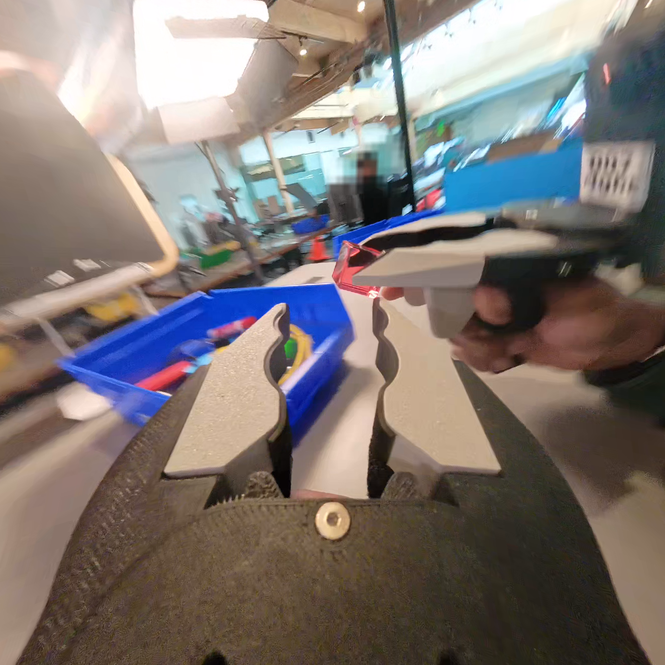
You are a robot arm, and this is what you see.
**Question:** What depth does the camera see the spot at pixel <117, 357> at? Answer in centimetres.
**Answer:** 38.1

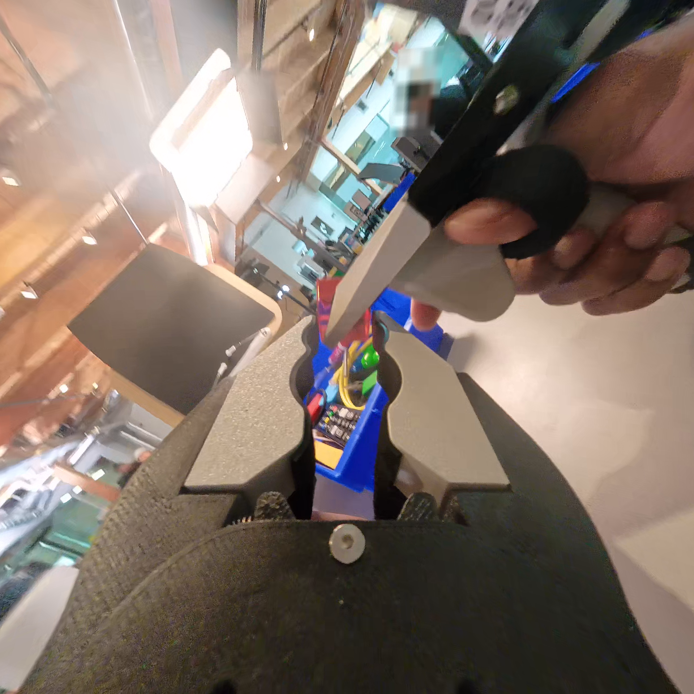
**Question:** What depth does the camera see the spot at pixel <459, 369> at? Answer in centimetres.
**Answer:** 26.9

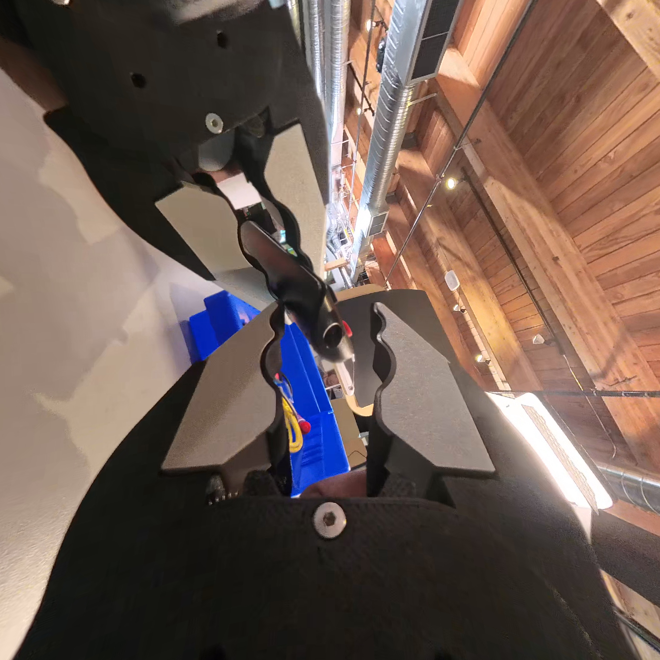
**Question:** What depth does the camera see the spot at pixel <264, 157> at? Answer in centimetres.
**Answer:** 12.0

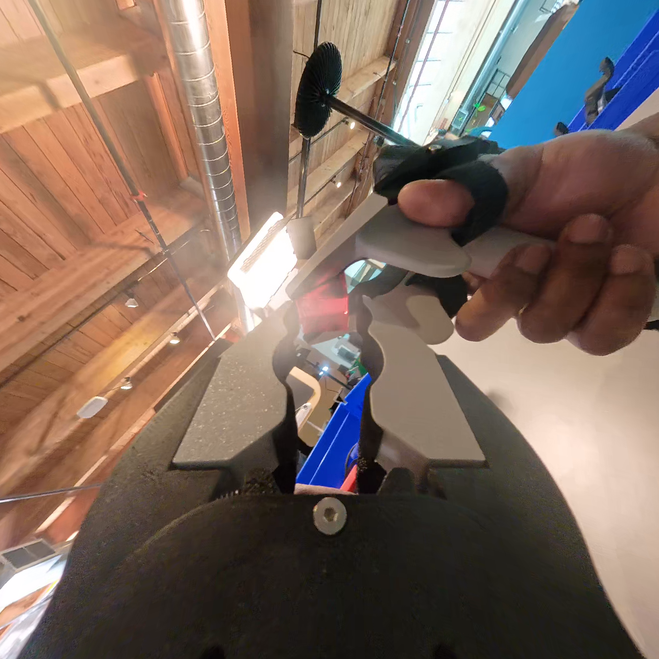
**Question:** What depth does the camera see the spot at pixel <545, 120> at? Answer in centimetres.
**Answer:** 62.0

